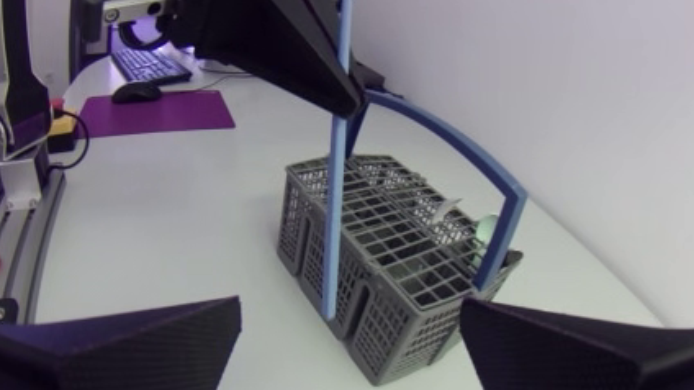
> Which is nearest the camera out of the spot at pixel (601, 118) and the blue bail handle at (477, 164)?
the blue bail handle at (477, 164)
> Is the spot at pixel (504, 54) farther from the camera than the basket at (395, 271), or is it the other way around?
the spot at pixel (504, 54)
> From this vantage point, how far off is the spot at pixel (413, 43)?
1.073 m
> How much farther away does the spot at pixel (117, 125) sit than the spot at pixel (87, 231)?
0.251 m
> From the basket at (395, 271), how far is the blue bail handle at (477, 164)?
0.105 m
> Depth of the spot at pixel (526, 72) from the viewer?
0.739 m
> Estimate how far from the lens the spot at pixel (105, 190) is.
0.467 m
